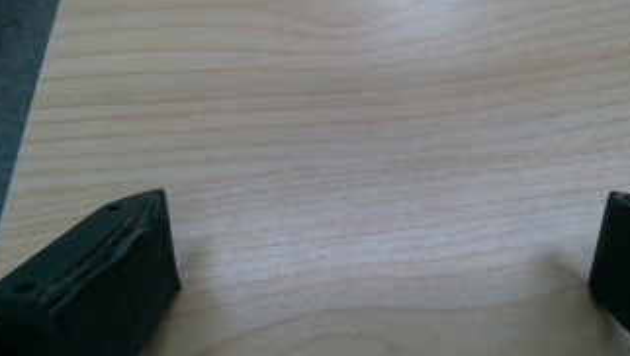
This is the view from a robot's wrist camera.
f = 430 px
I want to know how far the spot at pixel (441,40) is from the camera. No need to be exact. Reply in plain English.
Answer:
13 cm.
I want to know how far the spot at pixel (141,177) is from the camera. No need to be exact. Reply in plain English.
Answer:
11 cm.
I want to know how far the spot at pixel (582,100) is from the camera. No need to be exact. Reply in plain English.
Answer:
11 cm.
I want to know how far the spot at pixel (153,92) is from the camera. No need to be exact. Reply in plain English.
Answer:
12 cm.
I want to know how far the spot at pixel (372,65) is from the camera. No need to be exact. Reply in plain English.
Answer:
12 cm.
